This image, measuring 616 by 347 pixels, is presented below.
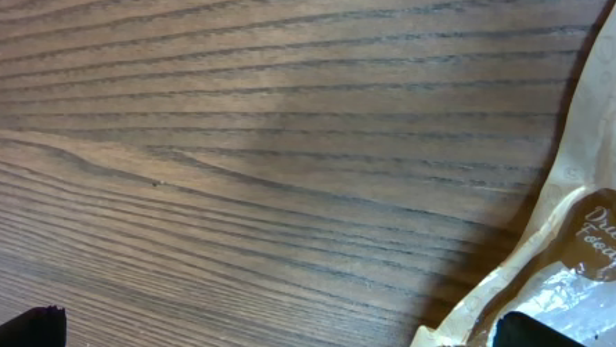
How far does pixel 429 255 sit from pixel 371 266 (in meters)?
0.021

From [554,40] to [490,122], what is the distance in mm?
27

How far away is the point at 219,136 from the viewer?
16.6 cm

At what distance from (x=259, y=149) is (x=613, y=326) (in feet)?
0.380

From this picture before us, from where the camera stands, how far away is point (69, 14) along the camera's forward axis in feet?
0.560

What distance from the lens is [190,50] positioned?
0.158 metres

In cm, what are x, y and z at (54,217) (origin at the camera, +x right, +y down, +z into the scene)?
(-12.4, 2.2, 21.2)

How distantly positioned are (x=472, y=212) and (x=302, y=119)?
0.062 meters

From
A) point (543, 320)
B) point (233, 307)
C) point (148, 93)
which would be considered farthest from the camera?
point (233, 307)

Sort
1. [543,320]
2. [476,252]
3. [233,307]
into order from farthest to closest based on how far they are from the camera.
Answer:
[233,307] → [476,252] → [543,320]

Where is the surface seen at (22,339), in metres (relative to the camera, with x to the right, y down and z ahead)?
(-0.052, 0.030, 0.078)

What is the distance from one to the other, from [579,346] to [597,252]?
0.045 m

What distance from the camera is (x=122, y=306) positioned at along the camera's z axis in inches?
8.51

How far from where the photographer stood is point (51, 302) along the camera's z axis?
0.235 metres

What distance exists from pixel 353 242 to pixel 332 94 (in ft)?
0.174

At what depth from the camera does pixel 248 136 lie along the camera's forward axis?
0.531 ft

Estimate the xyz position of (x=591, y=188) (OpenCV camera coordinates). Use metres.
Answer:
(0.070, 0.004, 0.114)

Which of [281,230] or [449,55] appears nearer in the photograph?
[449,55]

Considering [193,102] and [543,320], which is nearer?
[543,320]

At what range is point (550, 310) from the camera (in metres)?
0.125

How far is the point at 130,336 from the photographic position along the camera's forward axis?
0.222m

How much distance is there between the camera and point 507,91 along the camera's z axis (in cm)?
13.0

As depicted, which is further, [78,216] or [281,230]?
[78,216]
